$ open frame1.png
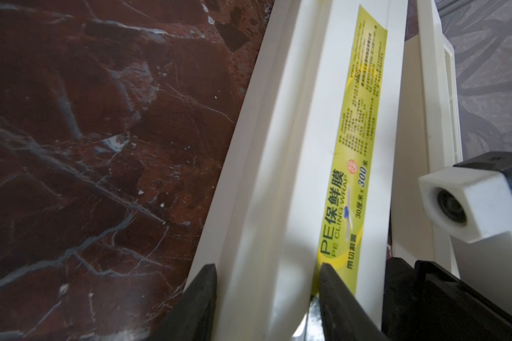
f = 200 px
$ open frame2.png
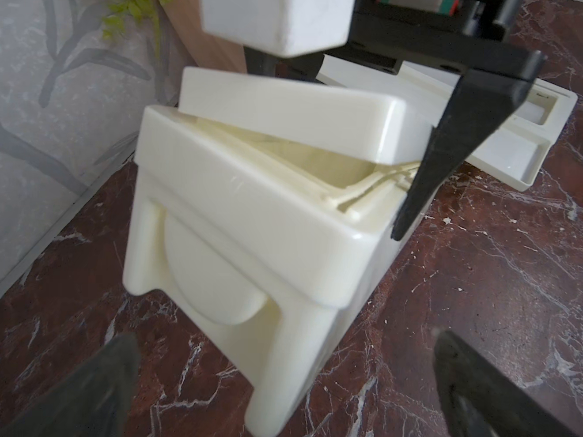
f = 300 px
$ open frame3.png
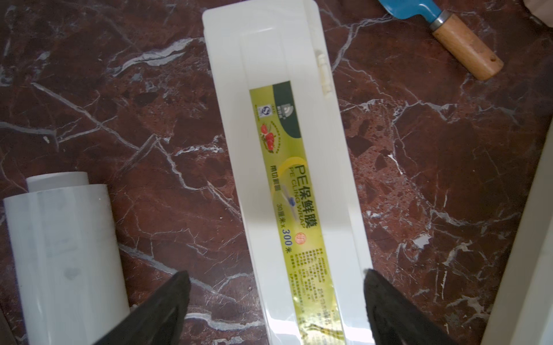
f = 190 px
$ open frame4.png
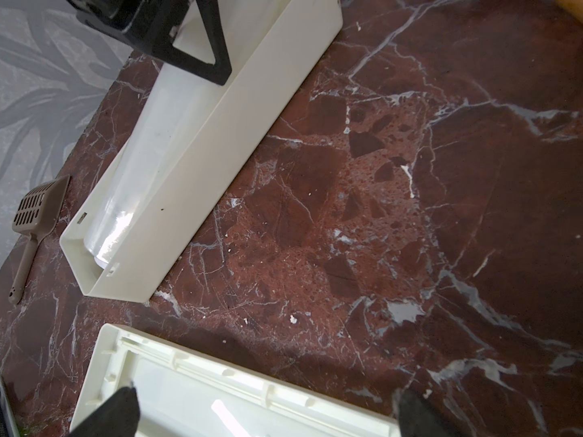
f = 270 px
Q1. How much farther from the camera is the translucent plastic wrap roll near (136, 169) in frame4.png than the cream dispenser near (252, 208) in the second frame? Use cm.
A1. 15.6 cm

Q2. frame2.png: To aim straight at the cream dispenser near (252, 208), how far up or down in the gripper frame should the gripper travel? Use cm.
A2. up 4.3 cm

